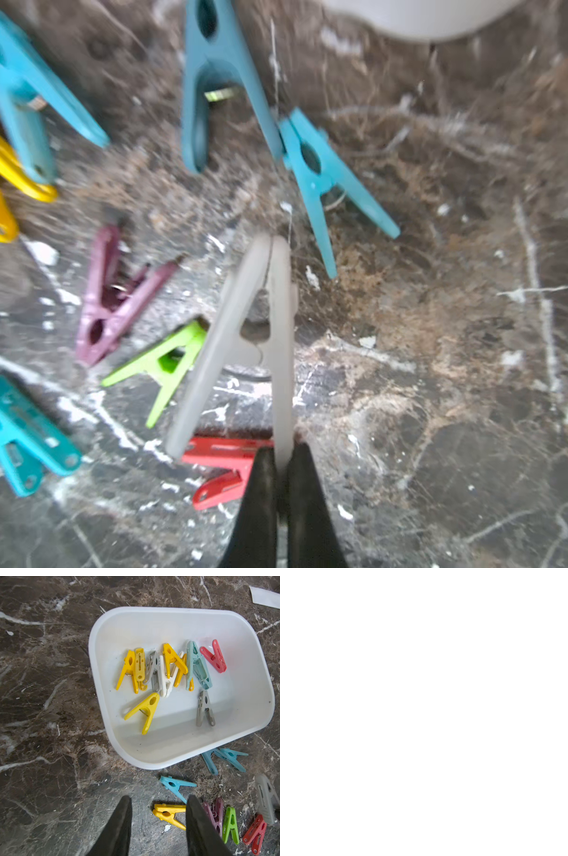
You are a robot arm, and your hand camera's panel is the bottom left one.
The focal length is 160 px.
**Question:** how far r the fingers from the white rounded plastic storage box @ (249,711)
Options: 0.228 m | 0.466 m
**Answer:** 0.228 m

